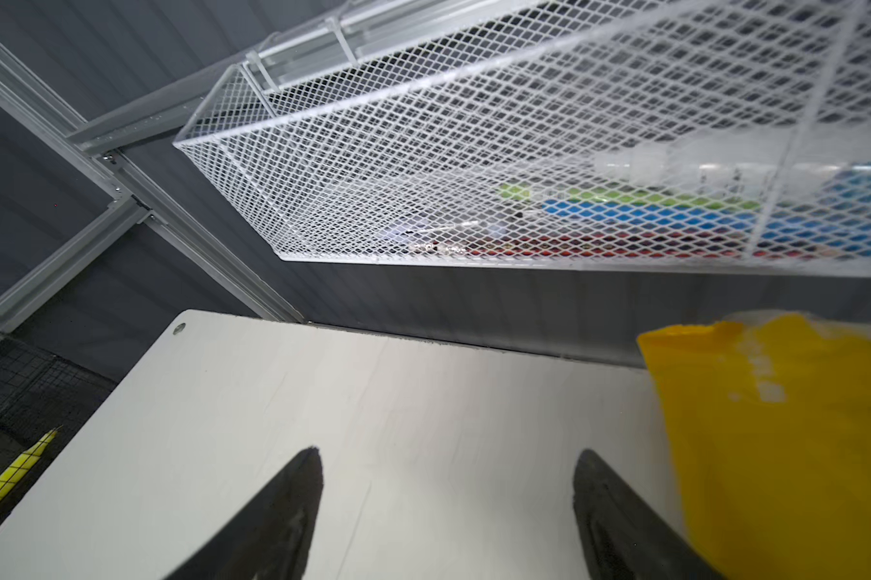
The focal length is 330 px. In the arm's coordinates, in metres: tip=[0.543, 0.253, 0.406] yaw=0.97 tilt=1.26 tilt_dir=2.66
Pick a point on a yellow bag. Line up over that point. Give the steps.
Yellow bag: pixel (795, 399)
Going straight down, the gripper lands at: (488, 506)
Gap right in the picture ≈ 0.091 m
Gap up in the picture ≈ 0.009 m
Picture right, in the arm's axes = (cos(yaw), sin(yaw)) = (cos(0.97), sin(0.97)) = (0.565, 0.825)
Picture up, in the arm's axes = (-sin(yaw), cos(yaw)) = (-0.825, 0.565)
Move = gap right × picture right + gap up × picture up = 0.091 × (0.565, 0.825) + 0.009 × (-0.825, 0.565) = (0.044, 0.080) m
Target = tip + move = (0.543, 0.253) + (0.044, 0.080) = (0.587, 0.333) m
Length of the move = √(0.044² + 0.080²) = 0.091 m
Lined up before the move (within 0.02 m)? 0.091 ≥ 0.02, so no
